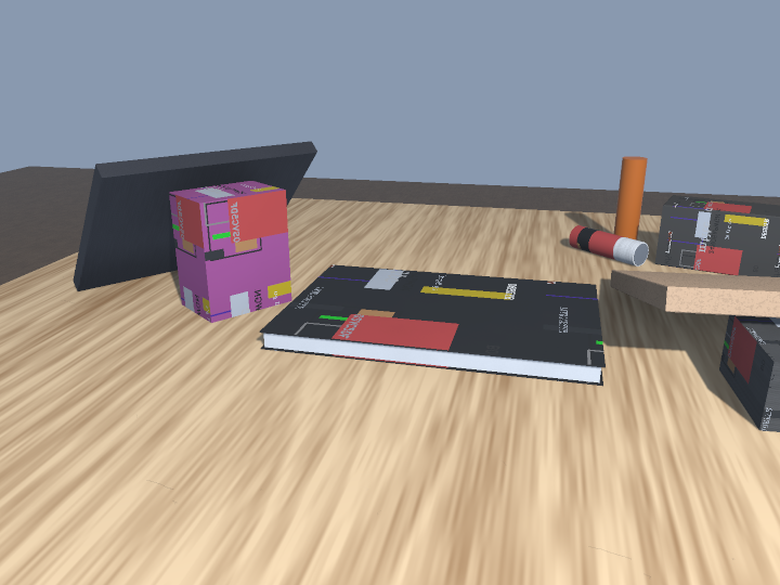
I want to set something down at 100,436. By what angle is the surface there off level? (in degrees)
0

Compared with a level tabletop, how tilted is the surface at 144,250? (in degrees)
47

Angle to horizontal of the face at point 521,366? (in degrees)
90

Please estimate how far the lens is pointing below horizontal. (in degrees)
20

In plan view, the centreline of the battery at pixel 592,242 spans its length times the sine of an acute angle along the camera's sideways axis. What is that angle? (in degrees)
34

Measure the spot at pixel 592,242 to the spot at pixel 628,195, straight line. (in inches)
2

